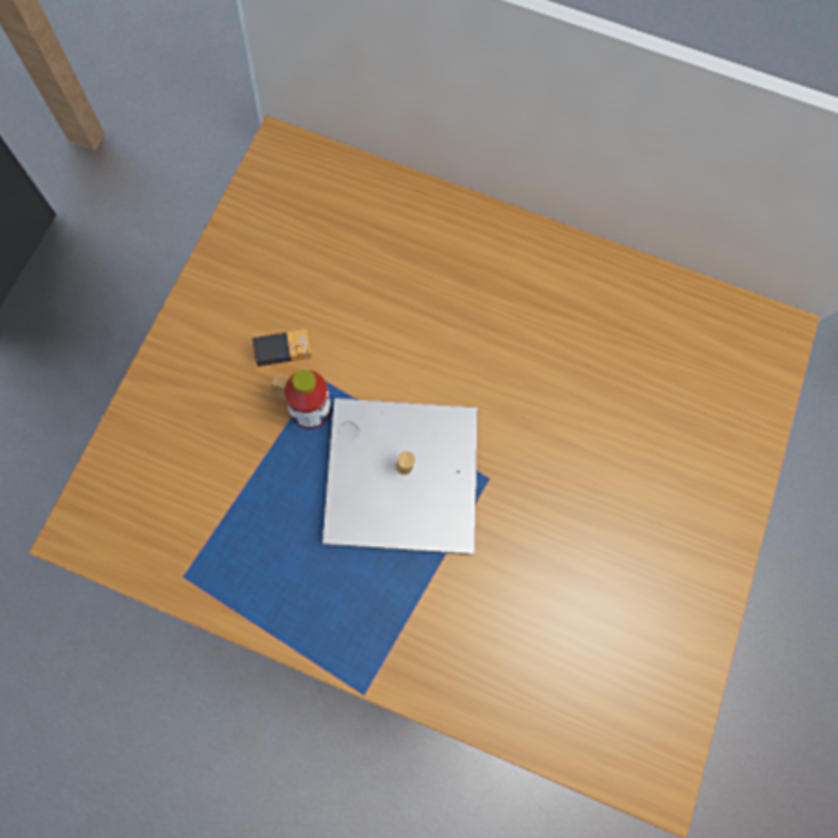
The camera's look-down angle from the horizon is 72 deg.
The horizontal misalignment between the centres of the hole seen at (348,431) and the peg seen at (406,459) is 9.8 centimeters.
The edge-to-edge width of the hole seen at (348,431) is 3.1 centimeters.
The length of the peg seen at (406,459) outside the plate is 4.8 centimeters.
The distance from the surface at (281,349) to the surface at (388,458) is 23.6 centimeters.
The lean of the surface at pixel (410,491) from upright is 90 deg.
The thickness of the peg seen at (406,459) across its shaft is 2.5 centimeters.
